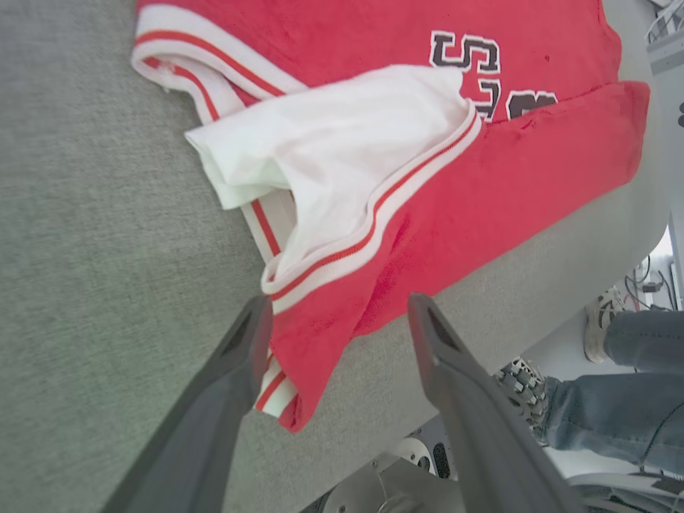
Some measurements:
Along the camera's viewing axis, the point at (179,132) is 14.0 centimeters out.
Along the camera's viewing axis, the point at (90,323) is 12.3 centimeters out.
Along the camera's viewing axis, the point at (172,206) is 13.8 centimeters out.
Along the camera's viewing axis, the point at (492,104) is 23.9 centimeters out.
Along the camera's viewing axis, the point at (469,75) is 22.8 centimeters out.
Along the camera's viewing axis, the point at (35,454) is 11.4 centimeters out.
